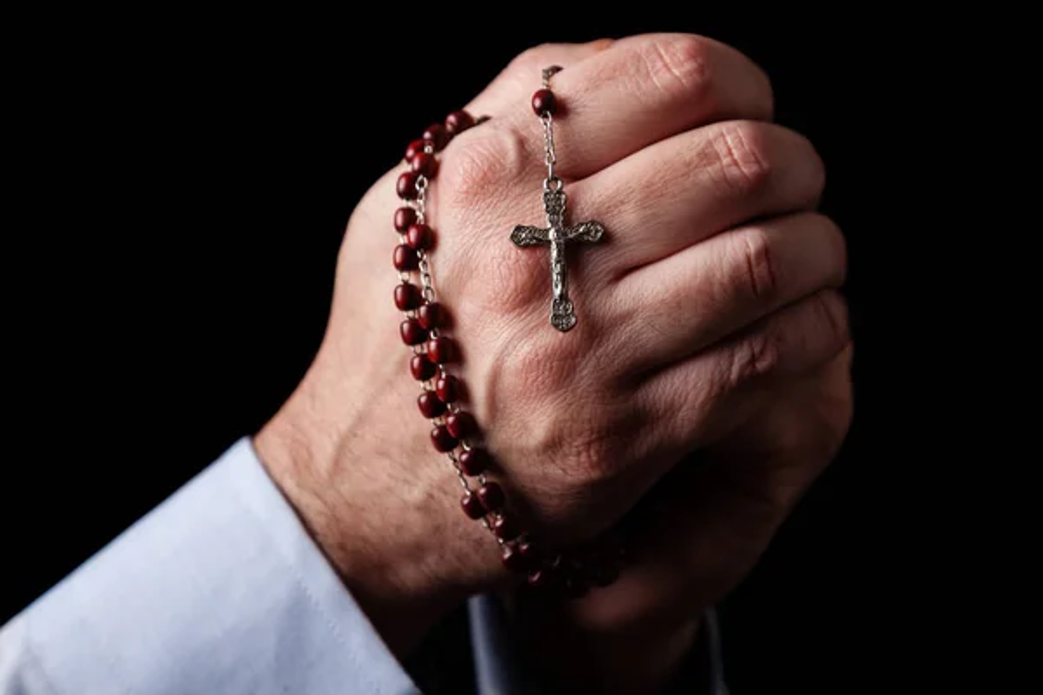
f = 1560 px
[request] Where along the depth axis is the rosary, counting from the camera?
[reply] 34.7 centimeters
